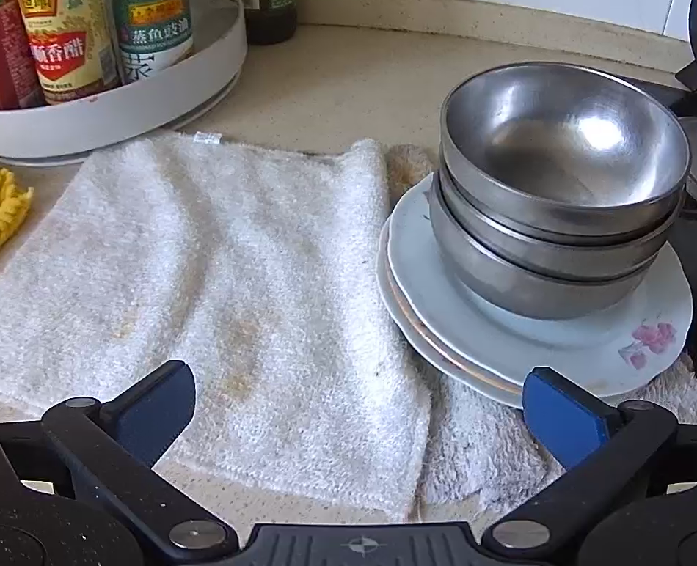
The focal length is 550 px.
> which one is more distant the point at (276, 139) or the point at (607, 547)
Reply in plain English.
Looks like the point at (276, 139).
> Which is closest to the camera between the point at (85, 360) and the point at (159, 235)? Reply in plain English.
The point at (85, 360) is closer to the camera.
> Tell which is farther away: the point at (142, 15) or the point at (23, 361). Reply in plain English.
I'd go with the point at (142, 15).
